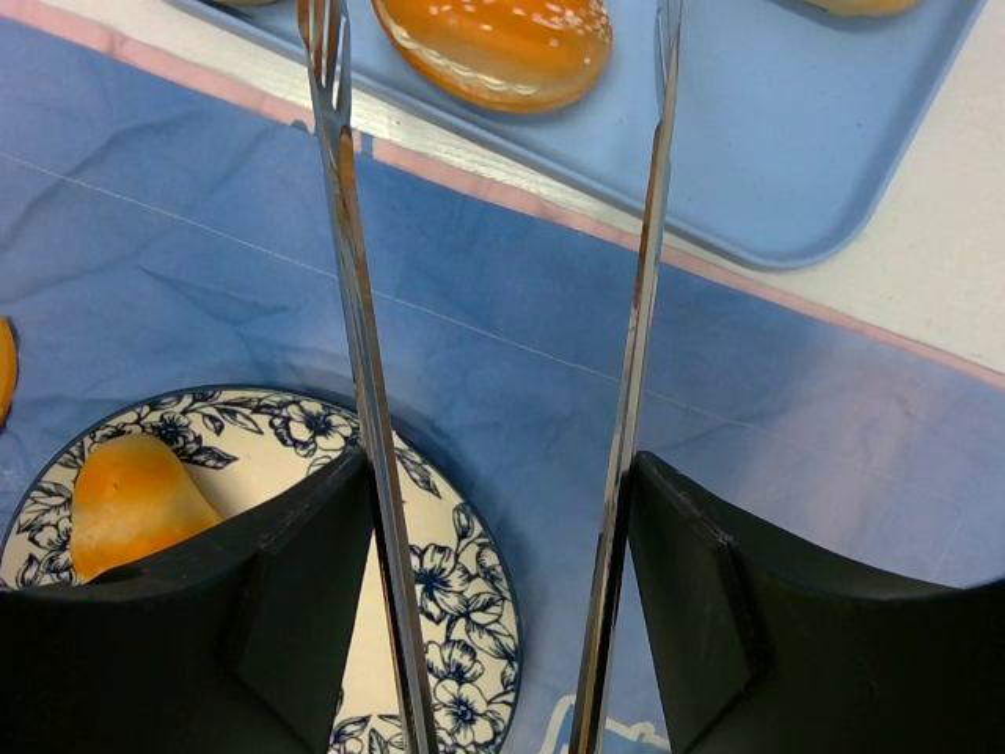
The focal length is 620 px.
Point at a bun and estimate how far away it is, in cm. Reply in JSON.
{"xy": [495, 47], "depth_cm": 19.6}
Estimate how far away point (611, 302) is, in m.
0.240
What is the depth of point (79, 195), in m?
0.242
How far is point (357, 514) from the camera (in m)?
0.130
